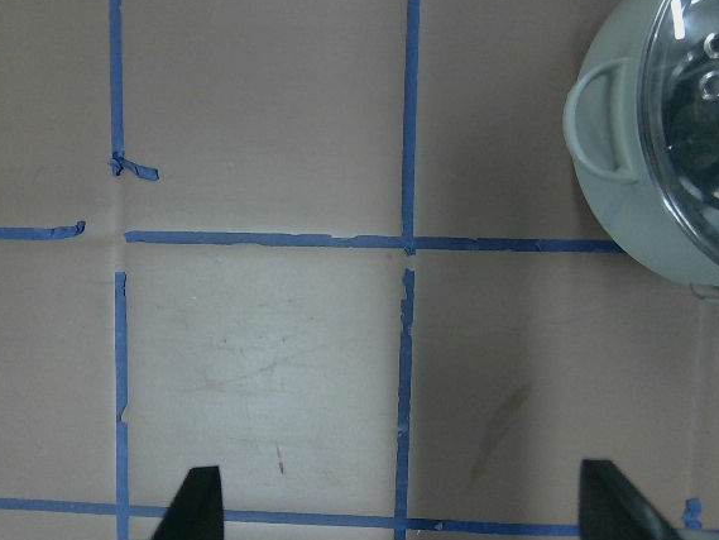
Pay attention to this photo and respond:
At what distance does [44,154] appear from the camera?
48.0 centimetres

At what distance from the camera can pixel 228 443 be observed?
0.497 meters

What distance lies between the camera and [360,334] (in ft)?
1.586

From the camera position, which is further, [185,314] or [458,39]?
[185,314]

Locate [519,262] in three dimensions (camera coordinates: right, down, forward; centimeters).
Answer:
(12.9, -0.6, 47.3)

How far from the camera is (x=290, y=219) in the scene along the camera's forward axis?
47.7 centimetres

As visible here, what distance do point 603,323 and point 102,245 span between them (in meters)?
0.416

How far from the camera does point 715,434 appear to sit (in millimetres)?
479

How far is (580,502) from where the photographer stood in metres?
0.147

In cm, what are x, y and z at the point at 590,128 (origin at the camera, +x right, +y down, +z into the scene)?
(14.0, -8.6, 35.3)

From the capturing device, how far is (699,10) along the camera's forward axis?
339 millimetres

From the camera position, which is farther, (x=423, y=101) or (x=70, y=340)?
(x=70, y=340)

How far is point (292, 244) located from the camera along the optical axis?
477 mm

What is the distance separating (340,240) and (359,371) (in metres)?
0.109

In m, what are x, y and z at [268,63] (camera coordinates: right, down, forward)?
(-0.073, -0.165, 0.465)

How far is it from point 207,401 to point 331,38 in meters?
0.315

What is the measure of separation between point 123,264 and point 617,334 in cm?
40.9

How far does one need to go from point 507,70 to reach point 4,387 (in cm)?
49.6

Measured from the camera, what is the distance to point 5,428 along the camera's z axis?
503 millimetres

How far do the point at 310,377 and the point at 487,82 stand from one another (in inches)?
10.93
